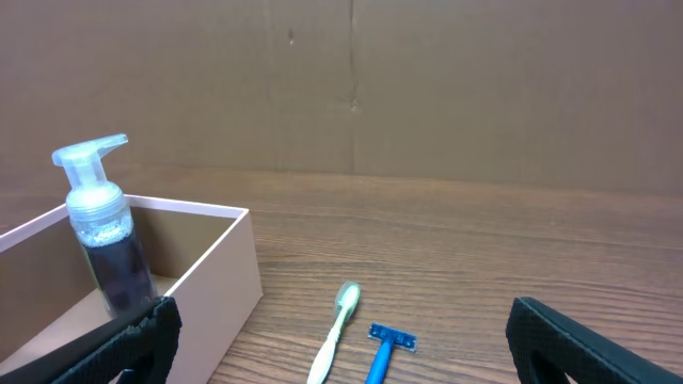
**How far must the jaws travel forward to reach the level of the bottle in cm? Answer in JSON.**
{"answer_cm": 18.8}

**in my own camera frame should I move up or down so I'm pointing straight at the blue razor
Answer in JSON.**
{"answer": "down"}

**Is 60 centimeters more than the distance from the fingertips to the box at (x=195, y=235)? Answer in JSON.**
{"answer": true}

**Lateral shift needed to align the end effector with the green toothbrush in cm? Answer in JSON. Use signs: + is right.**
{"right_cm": 0.9}

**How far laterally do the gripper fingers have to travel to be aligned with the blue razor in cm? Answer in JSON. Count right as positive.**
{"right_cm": 4.8}

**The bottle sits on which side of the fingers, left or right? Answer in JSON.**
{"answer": "left"}

